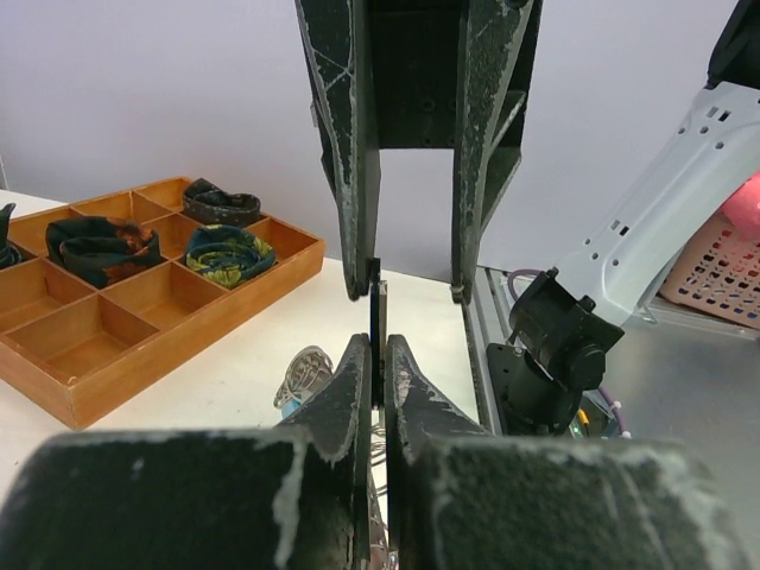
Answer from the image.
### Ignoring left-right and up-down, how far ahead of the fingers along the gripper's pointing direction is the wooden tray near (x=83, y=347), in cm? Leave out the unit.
15.0

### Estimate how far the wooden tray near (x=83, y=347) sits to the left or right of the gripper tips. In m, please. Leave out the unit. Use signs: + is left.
0.280

